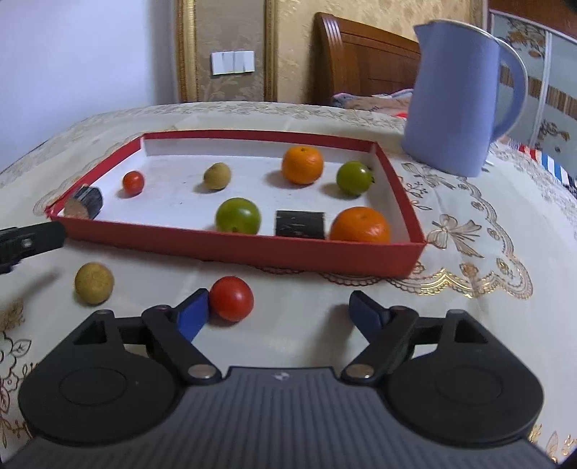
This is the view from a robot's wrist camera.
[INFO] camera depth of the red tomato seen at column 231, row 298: 0.14 metres
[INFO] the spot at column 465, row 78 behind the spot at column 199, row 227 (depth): 0.04 metres
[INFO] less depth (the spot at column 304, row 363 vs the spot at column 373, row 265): the spot at column 304, row 363
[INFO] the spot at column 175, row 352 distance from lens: 0.06 metres
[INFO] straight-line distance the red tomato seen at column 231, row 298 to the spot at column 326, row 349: 0.06 metres
